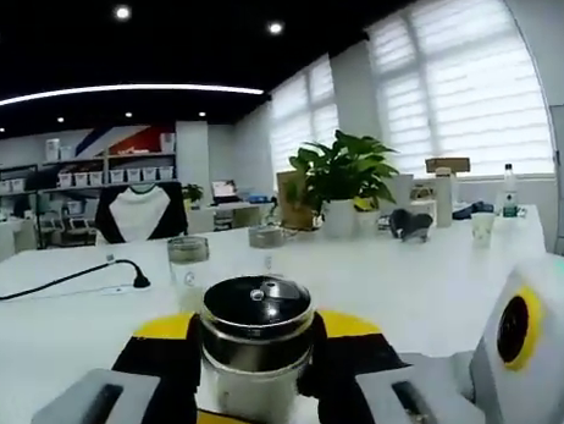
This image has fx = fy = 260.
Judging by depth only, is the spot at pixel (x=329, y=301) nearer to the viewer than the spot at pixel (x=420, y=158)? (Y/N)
Y.
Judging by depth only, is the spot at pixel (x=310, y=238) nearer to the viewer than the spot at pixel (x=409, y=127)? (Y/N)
Y.
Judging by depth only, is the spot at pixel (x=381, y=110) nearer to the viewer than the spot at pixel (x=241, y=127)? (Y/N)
Y.
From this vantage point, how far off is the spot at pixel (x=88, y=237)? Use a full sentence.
The spot at pixel (x=88, y=237) is at a depth of 11 feet.
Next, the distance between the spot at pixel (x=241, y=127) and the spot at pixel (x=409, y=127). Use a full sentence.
The real-world distance between the spot at pixel (x=241, y=127) and the spot at pixel (x=409, y=127) is approximately 13 feet.
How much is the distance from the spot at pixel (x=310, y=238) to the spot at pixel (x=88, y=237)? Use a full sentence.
The real-world distance between the spot at pixel (x=310, y=238) and the spot at pixel (x=88, y=237) is approximately 14 feet.
